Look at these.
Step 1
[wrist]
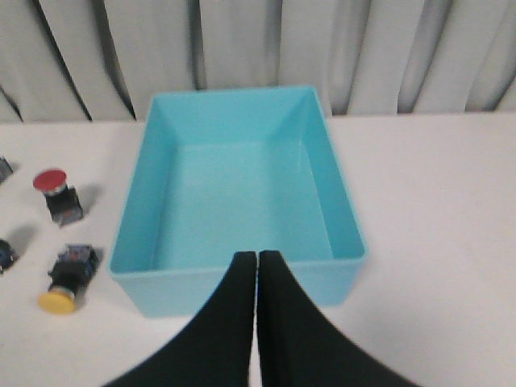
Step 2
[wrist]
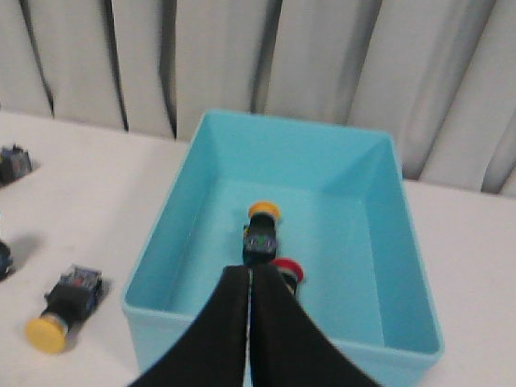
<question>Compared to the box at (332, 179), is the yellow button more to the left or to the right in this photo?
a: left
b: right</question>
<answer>a</answer>
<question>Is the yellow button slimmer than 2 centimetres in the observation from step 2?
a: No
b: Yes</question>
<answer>a</answer>
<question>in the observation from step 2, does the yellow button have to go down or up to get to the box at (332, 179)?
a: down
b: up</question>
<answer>b</answer>
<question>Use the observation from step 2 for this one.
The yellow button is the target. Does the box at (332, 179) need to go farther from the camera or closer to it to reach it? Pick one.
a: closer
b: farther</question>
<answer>a</answer>
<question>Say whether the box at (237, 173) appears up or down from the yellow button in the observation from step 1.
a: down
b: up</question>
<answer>b</answer>
